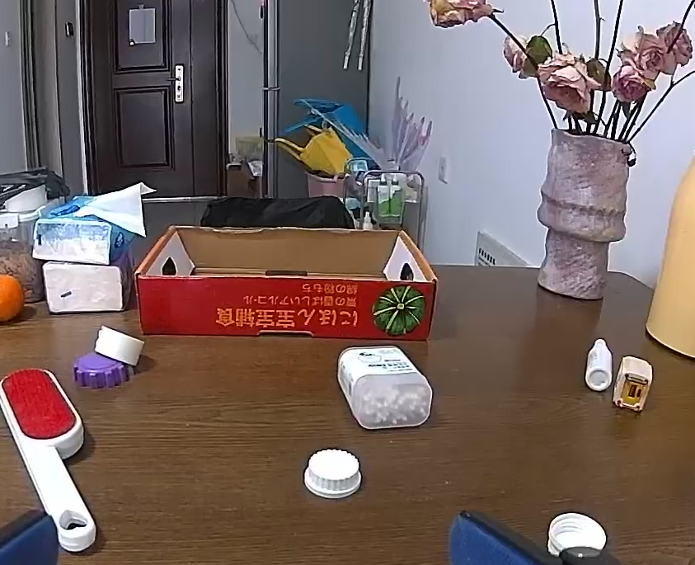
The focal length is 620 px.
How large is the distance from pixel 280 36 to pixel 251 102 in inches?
69.14

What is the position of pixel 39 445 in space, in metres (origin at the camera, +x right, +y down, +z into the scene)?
(-0.227, 0.118, 0.404)

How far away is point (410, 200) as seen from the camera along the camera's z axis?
237.2cm

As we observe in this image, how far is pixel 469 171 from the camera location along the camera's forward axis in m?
1.981

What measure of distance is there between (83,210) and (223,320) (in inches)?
9.05

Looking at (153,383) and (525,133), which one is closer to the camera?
(153,383)

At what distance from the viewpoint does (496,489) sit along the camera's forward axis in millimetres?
435

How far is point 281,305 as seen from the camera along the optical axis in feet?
2.148

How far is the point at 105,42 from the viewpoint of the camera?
4371mm

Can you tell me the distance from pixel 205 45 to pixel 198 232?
13.894 ft

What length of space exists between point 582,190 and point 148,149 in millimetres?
4429

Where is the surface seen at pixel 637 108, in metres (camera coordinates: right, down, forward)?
(0.407, -0.249, 0.770)

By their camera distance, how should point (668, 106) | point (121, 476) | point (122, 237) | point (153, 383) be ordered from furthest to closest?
point (668, 106), point (122, 237), point (153, 383), point (121, 476)

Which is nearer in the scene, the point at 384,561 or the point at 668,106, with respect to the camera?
the point at 384,561

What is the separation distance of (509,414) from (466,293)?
1.075 ft

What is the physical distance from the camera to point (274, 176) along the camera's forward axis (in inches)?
132.28

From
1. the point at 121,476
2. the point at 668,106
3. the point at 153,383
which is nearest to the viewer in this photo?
the point at 121,476

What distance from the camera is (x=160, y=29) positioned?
444.0 cm

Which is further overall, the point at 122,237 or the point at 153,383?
the point at 122,237

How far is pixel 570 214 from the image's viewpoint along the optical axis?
837 millimetres

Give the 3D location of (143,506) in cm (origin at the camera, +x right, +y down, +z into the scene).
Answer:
(-13.9, 15.3, 38.6)

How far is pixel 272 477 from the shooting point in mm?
432

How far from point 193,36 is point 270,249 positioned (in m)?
4.266
